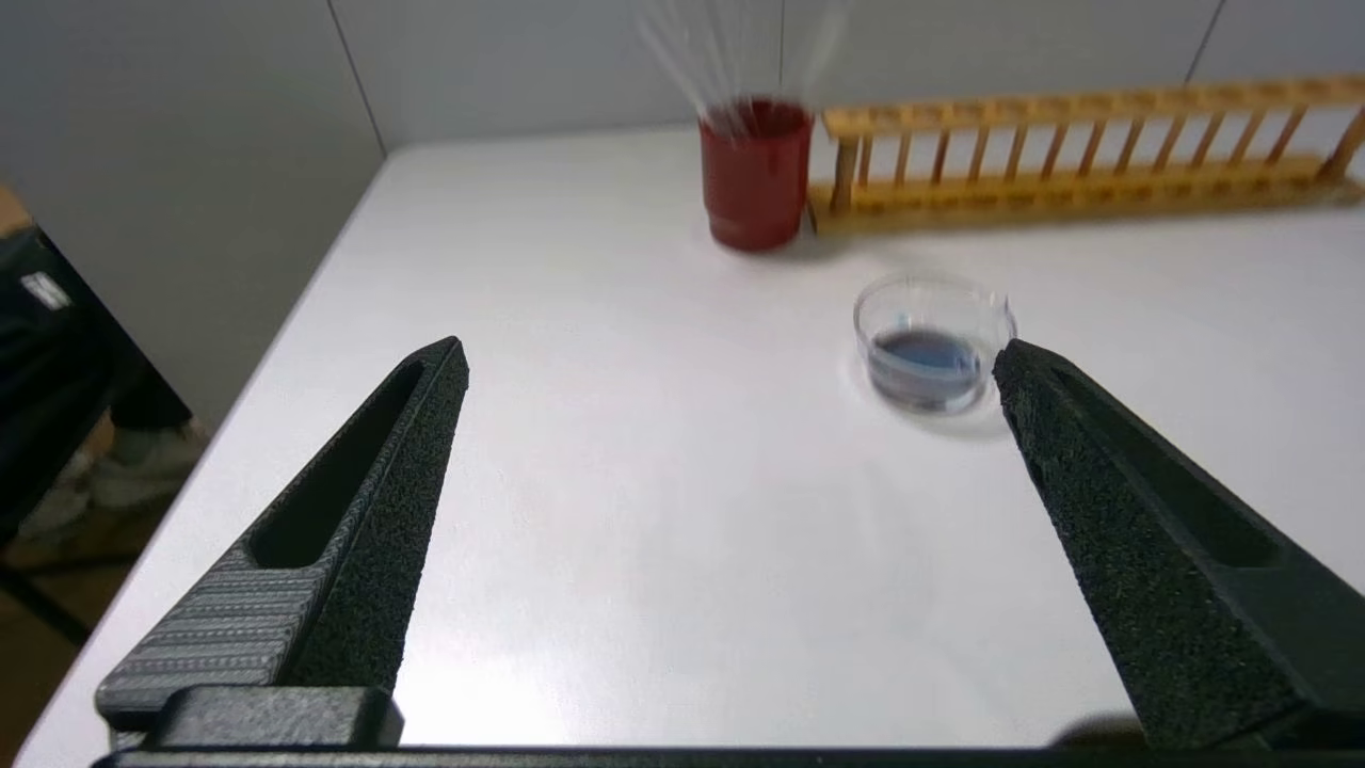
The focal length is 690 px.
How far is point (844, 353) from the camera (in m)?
0.43
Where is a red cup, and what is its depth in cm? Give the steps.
Location: (755, 161)
Opposite edges: (756, 99), (756, 251)
Apparent size = 251 - 99 = 152 px
Actual size ≈ 11.1 cm
Distance from the camera = focal length · actual size / apparent size = 690 · 11.1 / 152 = 50.4 cm
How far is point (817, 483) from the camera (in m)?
0.36
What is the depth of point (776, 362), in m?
0.43
